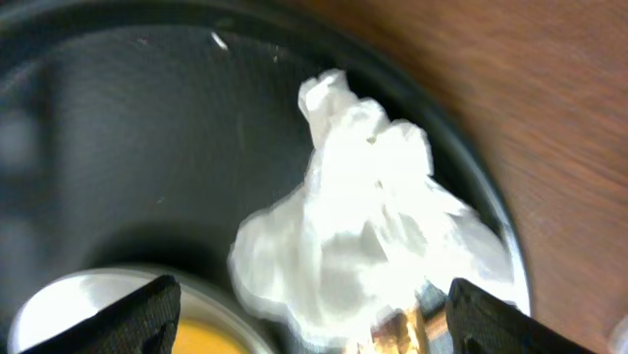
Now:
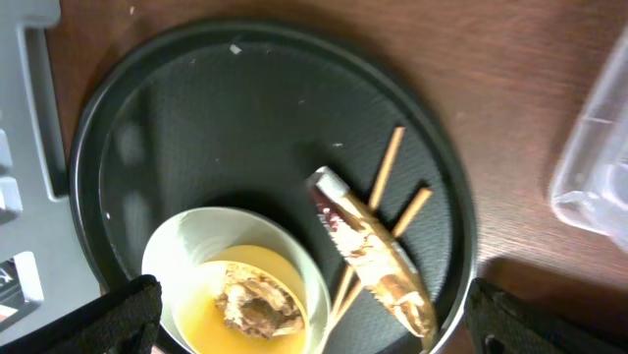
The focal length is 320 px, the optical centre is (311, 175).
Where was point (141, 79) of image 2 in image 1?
[43, 48]
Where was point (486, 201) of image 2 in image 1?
hidden
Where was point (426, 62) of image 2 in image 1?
[515, 135]
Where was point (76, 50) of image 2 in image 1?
out of view
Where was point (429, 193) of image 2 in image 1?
hidden
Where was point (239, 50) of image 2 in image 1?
[224, 45]
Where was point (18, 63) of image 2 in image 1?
out of view
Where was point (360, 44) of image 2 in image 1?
[425, 84]
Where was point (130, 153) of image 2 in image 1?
[17, 157]
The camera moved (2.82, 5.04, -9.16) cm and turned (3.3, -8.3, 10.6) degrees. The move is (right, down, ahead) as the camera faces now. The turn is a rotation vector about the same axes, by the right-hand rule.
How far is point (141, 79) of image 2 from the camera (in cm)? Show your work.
In image 1: (43, 48)
Lens distortion: small
Corrected for the turn = (43, 48) rotated by (-3.3, 8.3, -10.6) degrees = (103, 122)
Shift in y = 122 − 79 = 43 px
Pixels from centre = 122 − 175 = -53 px
Depth = (focal length × move down − pixels from centre × move ahead) / shift = (320 × 5.04 − (-53) × (-9.16)) / 43 = (1612.8 − 485.48) / 43 = 1127.32 / 43 = 26.2 cm
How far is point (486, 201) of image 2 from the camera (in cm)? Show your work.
In image 1: hidden, so can't triangulate
Depth by eye ≈ 24.3 cm
